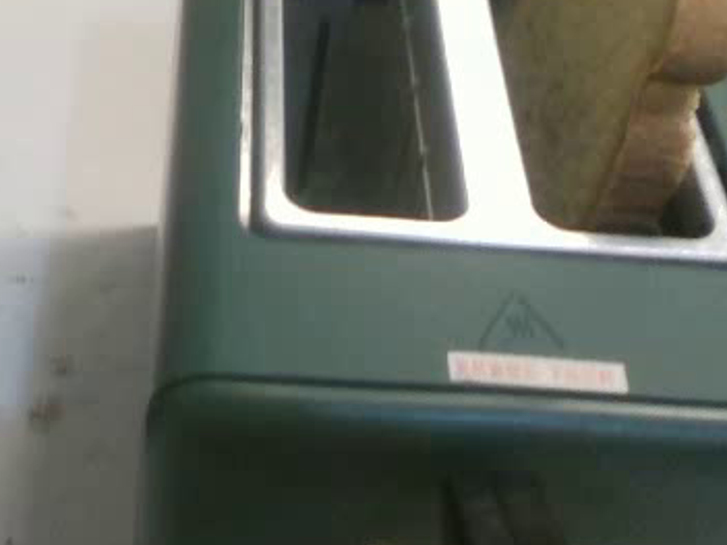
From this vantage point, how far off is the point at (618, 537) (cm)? 22.5
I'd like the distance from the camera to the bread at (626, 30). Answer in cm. 26.3
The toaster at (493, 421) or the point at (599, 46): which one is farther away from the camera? point at (599, 46)
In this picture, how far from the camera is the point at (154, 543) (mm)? 222
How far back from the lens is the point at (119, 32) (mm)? 534
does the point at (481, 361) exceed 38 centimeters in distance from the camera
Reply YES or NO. NO
